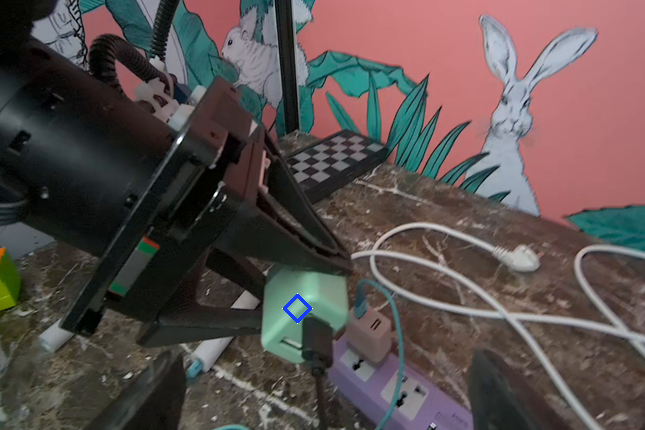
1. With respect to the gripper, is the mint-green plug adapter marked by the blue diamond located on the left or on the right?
For the mint-green plug adapter marked by the blue diamond, it's left.
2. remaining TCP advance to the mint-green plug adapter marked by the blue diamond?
4 cm ahead.
